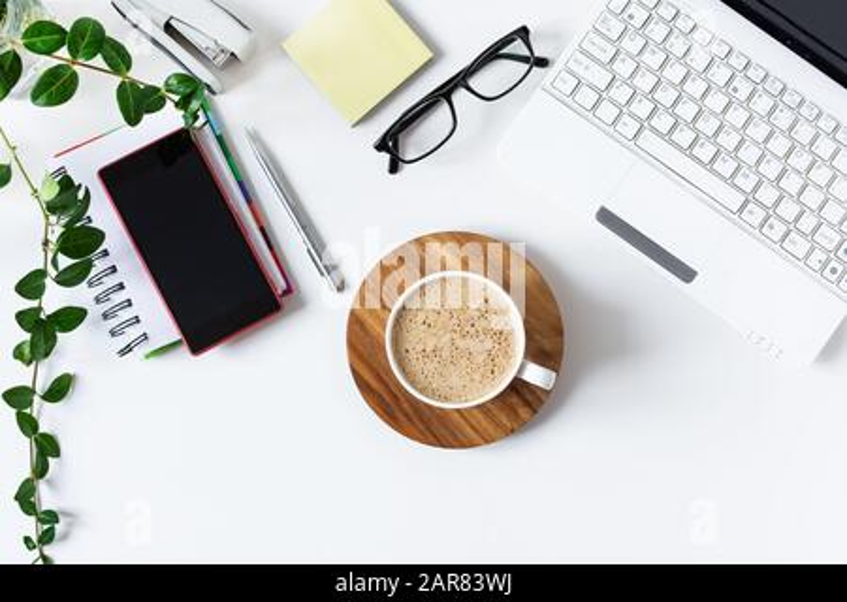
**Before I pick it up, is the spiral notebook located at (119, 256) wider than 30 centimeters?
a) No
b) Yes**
a

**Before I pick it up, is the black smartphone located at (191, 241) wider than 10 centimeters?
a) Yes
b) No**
b

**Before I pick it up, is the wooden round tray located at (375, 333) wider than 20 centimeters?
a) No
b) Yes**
a

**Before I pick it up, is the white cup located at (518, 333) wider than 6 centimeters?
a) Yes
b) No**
a

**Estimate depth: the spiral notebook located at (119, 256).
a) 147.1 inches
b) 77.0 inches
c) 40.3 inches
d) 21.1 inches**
c

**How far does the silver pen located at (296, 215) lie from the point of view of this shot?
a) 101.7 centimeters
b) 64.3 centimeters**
a

